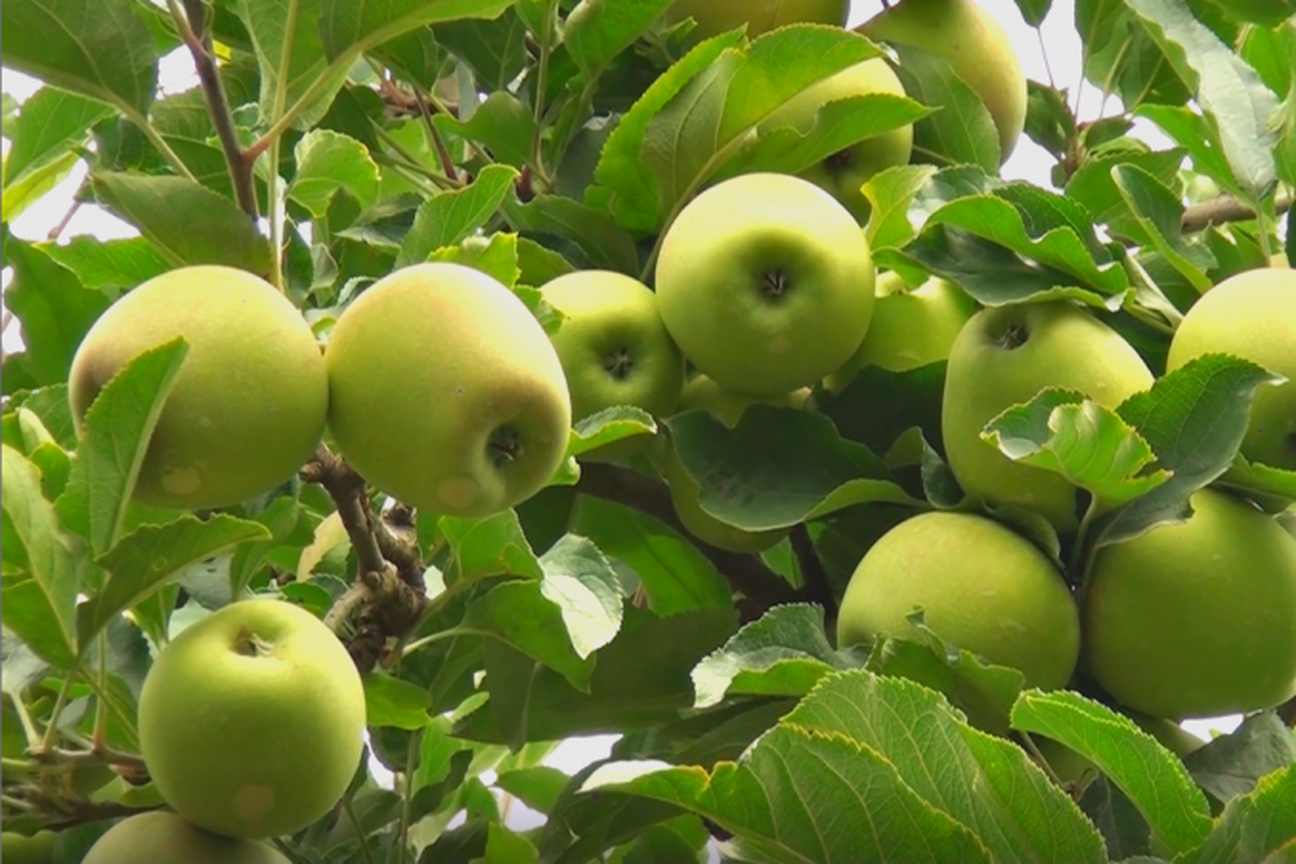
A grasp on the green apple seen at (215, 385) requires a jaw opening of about three inches.
